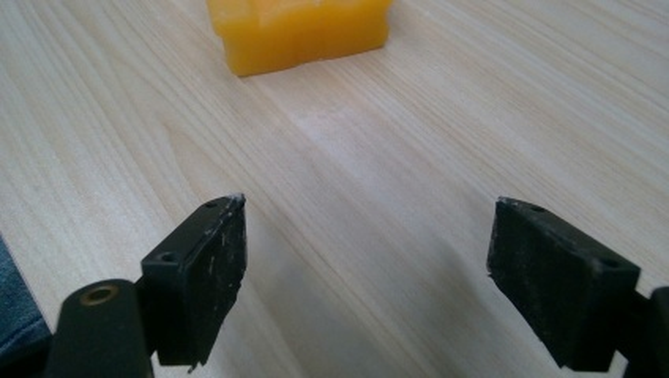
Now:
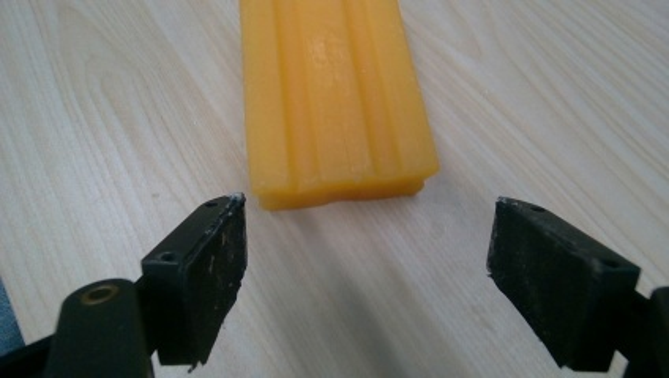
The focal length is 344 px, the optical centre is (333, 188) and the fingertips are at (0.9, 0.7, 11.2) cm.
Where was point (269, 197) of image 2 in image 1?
[232, 41]
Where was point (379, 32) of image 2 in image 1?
out of view
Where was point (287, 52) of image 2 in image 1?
out of view
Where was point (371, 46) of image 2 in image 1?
out of view
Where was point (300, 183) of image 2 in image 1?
[261, 15]
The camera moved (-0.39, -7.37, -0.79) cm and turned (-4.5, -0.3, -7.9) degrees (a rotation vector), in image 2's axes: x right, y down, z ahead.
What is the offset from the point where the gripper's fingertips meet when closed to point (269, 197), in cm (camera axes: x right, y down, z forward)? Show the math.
In image 1: (232, 41)
Lens distortion: small
Without the rotation = (232, 41) rotated by (4.5, 0.3, 7.9) degrees = (254, -5)
Shift in y = -5 - 197 = -202 px
Pixels from centre = -5 - 188 = -193 px
Depth = (focal length * move down - pixels from centre * move ahead) / shift = (344 * (-7.37) - (-193) * (-0.79)) / (-202) = (-2535.28 - 152.47) / (-202) = -2687.75 / (-202) = 13.3 cm
Right of the camera = (x - centre x) * depth / focal length = (269 - 333) * 13.3 / 344 = -2.5 cm
Down from the camera = (y - centre y) * depth / focal length = (197 - 188) * 13.3 / 344 = 0.3 cm
From the fingertips = (right, down, depth) - fingertips = (-2.5, 0.3, 13.3) - (0.9, 0.7, 11.2) = (-3.4, -0.4, 2.1) cm
Is that point where the fingertips would close? no
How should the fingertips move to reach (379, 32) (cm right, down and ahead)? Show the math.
In image 1: out of view, so can't triangulate
Depth by eye ~ 14.8 cm
Right of the camera = (x - centre x) * depth / focal length = (379 - 333) * 14.8 / 344 = 2.0 cm
Down from the camera = (y - centre y) * depth / focal length = (32 - 188) * 14.8 / 344 = -6.7 cm
From the fingertips = (right, down, depth) - fingertips = (2.0, -6.7, 14.8) - (0.9, 0.7, 11.2) = (1.1, -7.4, 3.6) cm
Is that point where the fingertips would close? no
